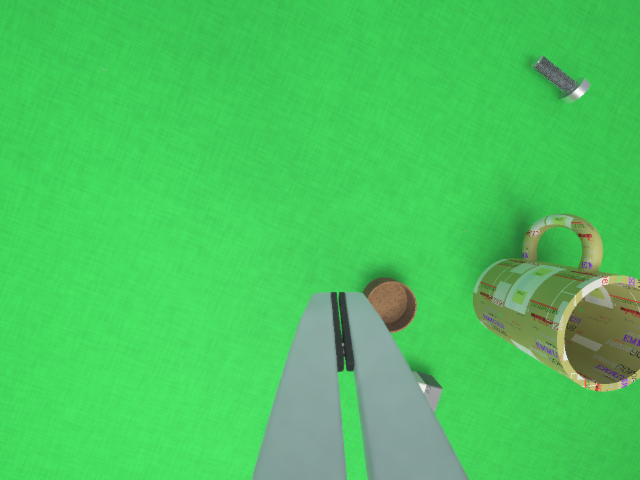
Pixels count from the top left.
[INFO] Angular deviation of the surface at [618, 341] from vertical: 0 deg
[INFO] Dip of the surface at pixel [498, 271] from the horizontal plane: 88 deg
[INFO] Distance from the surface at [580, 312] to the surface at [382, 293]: 15.6 centimetres
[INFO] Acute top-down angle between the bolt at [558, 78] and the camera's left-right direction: 32 deg
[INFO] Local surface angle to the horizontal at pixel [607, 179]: 0 deg
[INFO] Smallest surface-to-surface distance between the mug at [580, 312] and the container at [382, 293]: 6.0 centimetres
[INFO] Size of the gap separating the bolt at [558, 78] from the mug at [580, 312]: 10.5 centimetres
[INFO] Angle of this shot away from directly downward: 7 deg
